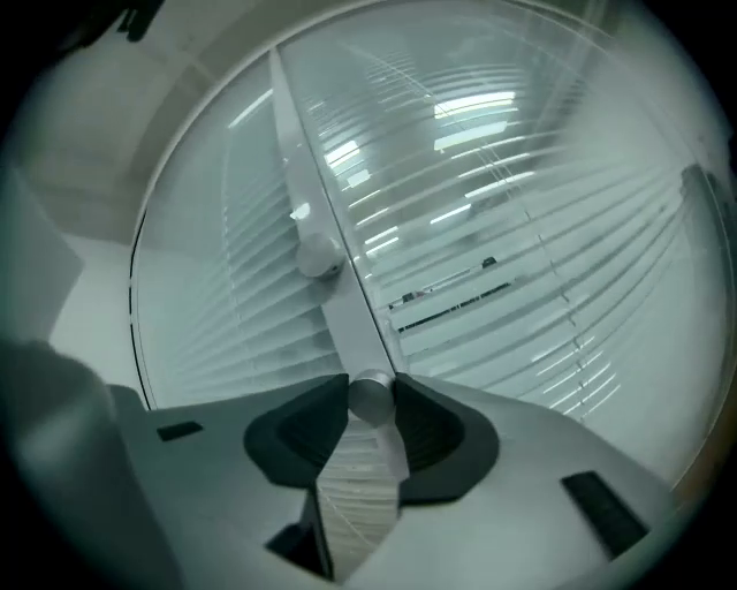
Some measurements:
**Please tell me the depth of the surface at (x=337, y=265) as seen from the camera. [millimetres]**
around 111 millimeters

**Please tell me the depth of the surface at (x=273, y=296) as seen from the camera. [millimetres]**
around 180 millimeters

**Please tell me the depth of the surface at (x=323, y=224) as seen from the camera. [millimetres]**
around 133 millimeters

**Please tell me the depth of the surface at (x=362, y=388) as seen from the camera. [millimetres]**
around 105 millimeters

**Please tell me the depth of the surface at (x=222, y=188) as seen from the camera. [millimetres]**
around 236 millimeters

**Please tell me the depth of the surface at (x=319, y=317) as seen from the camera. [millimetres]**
around 160 millimeters

